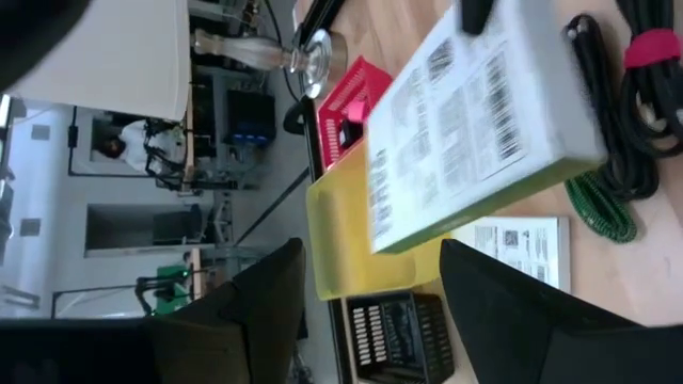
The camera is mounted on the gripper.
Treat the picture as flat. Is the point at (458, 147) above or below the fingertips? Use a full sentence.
The point at (458, 147) appears above the fingertips in the picture.
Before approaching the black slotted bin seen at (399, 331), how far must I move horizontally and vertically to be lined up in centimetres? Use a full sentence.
Move 7 cm to the right and 28 cm down to align with the black slotted bin.
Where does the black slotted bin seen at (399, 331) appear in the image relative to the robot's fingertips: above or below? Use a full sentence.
The black slotted bin seen at (399, 331) appears below the robot's fingertips in the image.
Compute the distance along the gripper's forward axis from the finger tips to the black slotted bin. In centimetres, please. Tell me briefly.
28 cm ahead.
